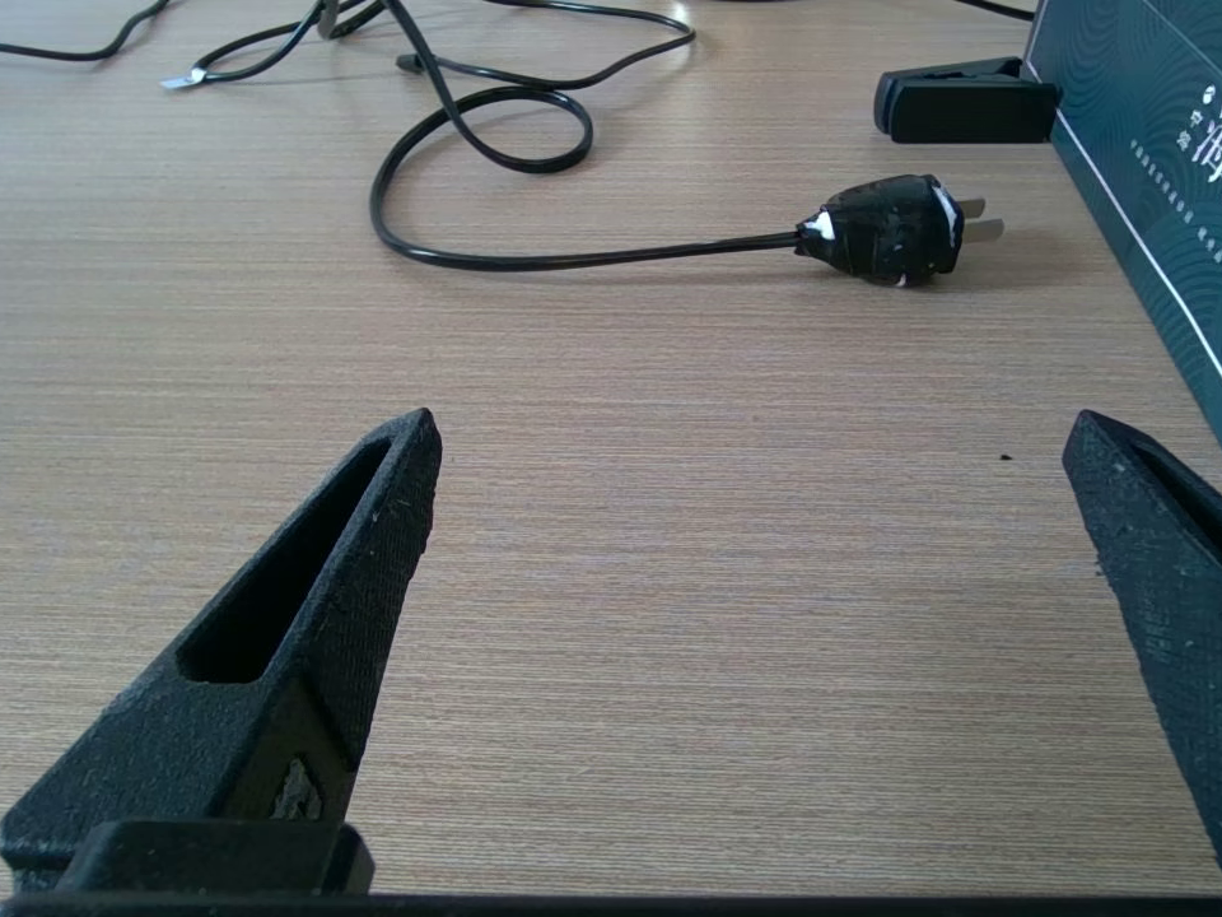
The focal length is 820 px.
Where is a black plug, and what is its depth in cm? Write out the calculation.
Pixel: (886, 233)
Edges: (798, 230), (1002, 230)
Size in the image = 1002 - 798 = 204 px
True size: about 5.9 cm
Distance from the camera = focal length * true size / size in the image = 820 * 5.9 / 204 = 23.7 cm
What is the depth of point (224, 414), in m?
0.212
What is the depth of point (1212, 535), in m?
0.091
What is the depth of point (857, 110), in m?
0.324
